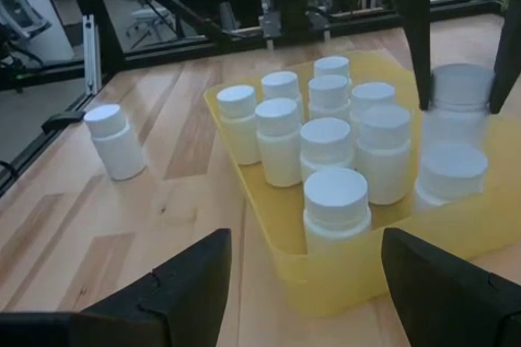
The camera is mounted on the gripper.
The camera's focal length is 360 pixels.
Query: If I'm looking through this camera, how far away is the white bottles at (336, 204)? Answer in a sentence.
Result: I'd estimate 189 millimetres.
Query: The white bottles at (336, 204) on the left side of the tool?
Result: no
